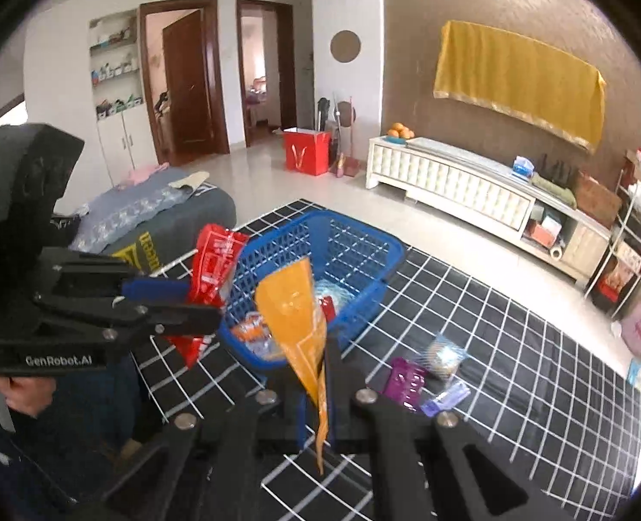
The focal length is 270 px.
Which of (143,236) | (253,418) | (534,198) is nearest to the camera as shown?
(253,418)

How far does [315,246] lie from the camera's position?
0.448 metres

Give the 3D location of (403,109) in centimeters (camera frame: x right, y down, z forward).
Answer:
(63.0, -115.8, 170.6)

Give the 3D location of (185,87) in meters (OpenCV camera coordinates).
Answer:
(-1.664, -2.219, 2.477)

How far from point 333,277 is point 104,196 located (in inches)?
47.94

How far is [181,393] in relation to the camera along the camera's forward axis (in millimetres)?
296

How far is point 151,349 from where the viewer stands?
349 millimetres

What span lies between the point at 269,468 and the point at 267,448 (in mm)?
248

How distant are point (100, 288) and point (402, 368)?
0.354m

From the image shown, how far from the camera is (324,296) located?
1.243 feet

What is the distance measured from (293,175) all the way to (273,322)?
2148 mm

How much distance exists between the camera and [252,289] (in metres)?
0.379

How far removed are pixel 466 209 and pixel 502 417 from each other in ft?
4.723

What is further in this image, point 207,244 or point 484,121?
point 484,121

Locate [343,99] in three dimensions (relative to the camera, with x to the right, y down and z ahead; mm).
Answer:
(201, -1361, 1918)

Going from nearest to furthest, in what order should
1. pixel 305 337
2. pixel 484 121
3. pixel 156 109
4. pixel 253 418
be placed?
pixel 253 418
pixel 305 337
pixel 484 121
pixel 156 109

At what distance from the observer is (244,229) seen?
622 mm

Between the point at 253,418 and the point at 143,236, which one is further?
the point at 143,236

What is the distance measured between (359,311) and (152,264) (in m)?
0.702

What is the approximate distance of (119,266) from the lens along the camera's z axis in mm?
138

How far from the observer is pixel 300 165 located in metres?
2.084

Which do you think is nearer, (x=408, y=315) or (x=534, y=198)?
(x=408, y=315)

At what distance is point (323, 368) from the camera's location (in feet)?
0.314
